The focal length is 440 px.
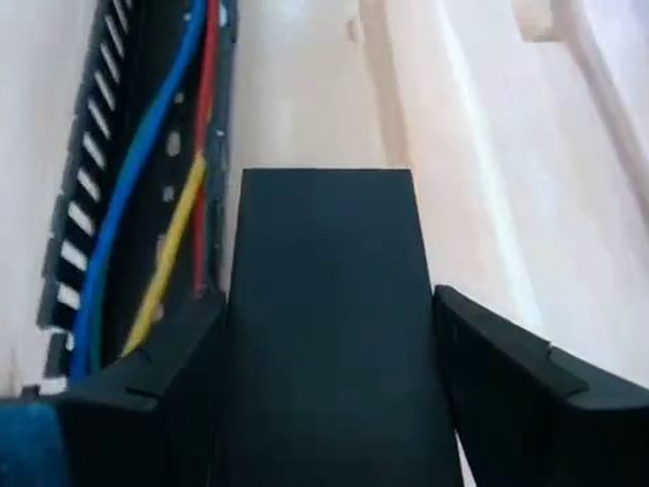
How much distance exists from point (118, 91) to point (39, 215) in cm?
6.4

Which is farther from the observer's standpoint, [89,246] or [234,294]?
[89,246]

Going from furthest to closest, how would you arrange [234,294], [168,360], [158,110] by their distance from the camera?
[158,110]
[234,294]
[168,360]

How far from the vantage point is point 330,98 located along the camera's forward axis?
0.212m

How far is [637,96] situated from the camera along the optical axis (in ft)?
0.798

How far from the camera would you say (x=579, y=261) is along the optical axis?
204 millimetres

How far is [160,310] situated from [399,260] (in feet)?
0.323

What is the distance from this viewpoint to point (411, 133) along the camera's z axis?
212mm

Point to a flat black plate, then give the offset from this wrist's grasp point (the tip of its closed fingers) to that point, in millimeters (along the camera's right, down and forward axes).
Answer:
(329, 286), offset (-1, -9, -7)

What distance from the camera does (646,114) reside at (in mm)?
240

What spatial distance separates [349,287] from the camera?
10.3 cm

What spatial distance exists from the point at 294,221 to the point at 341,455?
0.056m

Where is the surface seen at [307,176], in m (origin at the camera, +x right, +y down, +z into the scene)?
(-0.005, -0.019, 0.124)

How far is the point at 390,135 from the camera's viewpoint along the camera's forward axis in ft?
0.689

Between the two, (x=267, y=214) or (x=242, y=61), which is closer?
(x=267, y=214)

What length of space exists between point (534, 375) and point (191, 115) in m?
0.175

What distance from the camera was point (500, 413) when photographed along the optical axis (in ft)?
0.254

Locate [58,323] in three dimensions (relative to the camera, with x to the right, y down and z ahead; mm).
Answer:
(-93, 28, 147)
